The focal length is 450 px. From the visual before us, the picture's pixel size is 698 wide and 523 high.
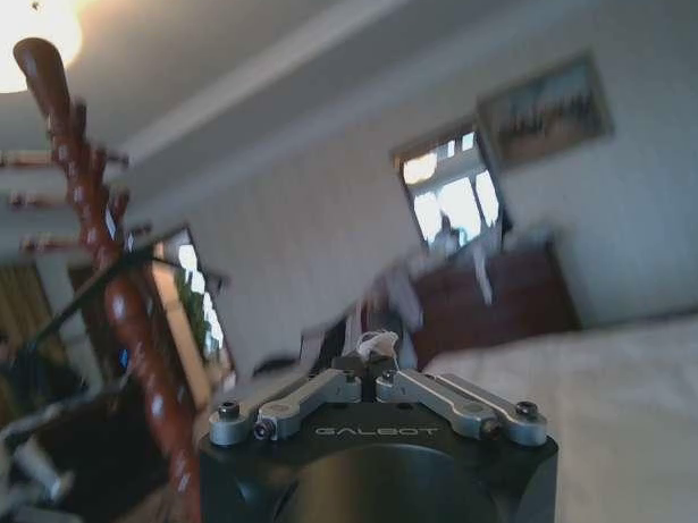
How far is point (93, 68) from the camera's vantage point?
2.465 metres

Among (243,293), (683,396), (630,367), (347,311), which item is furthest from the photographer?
(243,293)

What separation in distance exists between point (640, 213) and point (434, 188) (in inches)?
57.24

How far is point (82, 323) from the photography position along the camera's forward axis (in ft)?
15.037

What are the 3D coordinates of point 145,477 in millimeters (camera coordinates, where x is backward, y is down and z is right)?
(-3258, 1612, -1516)

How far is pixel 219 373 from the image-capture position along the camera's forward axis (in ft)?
16.729

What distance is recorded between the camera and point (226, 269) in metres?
4.591

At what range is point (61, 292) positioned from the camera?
15.030 ft

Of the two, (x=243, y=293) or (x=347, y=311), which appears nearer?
(x=347, y=311)

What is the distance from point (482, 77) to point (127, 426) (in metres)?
3.710

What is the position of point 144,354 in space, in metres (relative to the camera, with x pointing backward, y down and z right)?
(-0.902, 0.192, -0.421)

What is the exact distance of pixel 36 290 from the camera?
490.1 cm

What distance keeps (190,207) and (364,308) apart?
2.518 meters

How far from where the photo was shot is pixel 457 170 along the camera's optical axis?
3524 mm

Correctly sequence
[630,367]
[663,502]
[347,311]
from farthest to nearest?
[347,311] → [630,367] → [663,502]

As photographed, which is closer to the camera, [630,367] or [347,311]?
[630,367]

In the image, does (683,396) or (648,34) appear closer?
(683,396)

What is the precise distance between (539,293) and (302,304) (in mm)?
2172

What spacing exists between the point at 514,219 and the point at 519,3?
60.21 inches

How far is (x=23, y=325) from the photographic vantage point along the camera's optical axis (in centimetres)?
469.7

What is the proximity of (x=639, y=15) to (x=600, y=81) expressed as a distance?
437 mm

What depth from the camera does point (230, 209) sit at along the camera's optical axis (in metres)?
4.488

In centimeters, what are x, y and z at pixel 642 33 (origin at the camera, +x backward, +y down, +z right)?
(-296.0, -151.1, 194.4)
